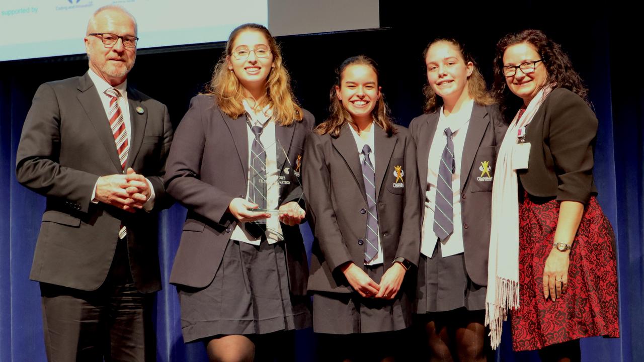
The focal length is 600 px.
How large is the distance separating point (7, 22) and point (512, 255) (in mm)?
3192

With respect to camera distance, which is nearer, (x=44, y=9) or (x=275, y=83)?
(x=275, y=83)

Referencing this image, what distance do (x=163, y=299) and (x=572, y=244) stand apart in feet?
8.08

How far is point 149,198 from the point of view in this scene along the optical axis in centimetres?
235

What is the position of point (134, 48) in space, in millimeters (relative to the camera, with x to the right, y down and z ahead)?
(-792, -562, 2539)

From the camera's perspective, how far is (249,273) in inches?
89.3

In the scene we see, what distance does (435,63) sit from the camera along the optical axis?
2.56m

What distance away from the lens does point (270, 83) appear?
2.51 meters

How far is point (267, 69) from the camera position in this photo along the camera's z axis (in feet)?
8.02

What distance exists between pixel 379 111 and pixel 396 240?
562mm

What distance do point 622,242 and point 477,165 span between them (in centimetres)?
137

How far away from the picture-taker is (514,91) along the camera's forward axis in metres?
2.40

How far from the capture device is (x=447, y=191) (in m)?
2.45

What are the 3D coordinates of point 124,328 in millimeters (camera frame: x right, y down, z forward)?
(-777, 581, 2365)

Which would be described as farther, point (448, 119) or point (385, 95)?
point (385, 95)

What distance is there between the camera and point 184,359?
3.65 m

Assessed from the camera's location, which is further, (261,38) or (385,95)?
(385,95)

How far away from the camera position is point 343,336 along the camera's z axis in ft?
8.14

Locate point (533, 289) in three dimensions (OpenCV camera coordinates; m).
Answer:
(0.78, 0.40, 2.23)

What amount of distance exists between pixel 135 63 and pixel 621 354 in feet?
10.7

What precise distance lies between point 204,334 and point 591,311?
1387mm
